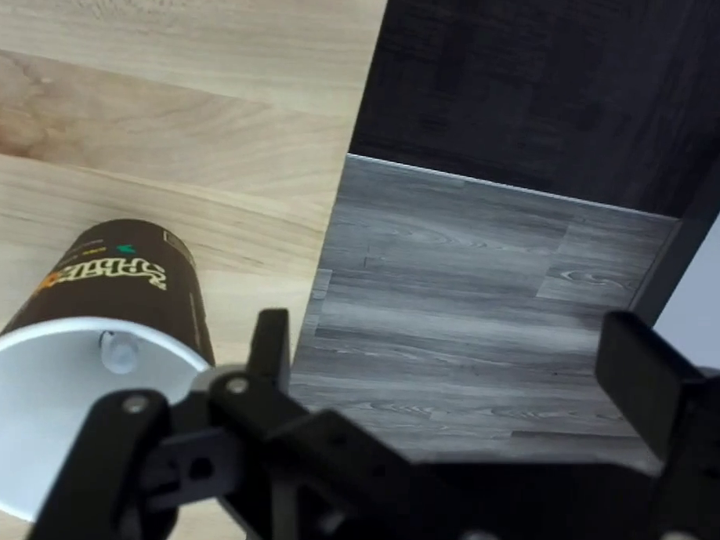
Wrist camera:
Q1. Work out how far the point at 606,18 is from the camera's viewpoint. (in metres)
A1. 1.179 metres

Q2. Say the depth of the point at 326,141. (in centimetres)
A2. 26.6 centimetres

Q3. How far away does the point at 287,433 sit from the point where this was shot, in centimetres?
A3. 9.2 centimetres

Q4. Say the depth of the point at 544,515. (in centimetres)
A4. 8.5 centimetres

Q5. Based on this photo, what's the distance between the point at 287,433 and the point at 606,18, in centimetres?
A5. 131.1 centimetres

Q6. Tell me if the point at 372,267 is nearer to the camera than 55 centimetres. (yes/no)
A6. no

